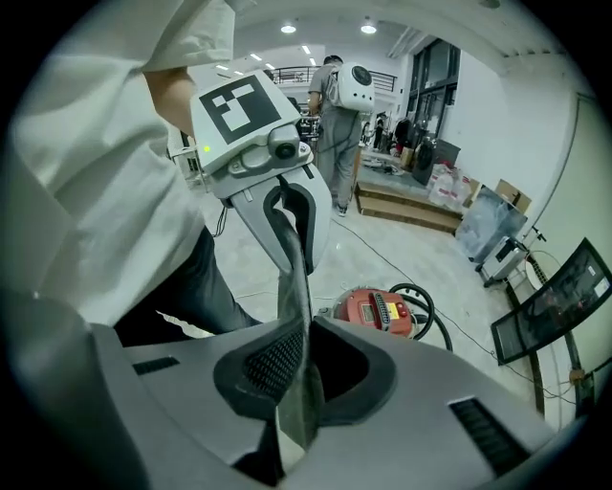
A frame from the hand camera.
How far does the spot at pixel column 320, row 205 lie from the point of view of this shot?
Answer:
approx. 14.5cm
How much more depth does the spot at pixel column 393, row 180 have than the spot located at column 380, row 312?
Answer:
approx. 148.3cm
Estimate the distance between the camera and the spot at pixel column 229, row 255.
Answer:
approx. 108.8cm
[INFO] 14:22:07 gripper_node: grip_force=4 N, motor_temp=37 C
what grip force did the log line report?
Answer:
The log reported a grip force of 4 N.
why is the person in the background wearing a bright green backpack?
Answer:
It's white, not green.
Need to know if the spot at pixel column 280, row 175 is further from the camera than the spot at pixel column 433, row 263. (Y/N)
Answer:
N
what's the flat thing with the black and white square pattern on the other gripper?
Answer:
It's a fiducial marker, the sort used for visual tracking.
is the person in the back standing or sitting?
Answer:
Standing
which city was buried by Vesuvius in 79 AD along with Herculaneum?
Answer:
Pompeii was buried along with Herculaneum.
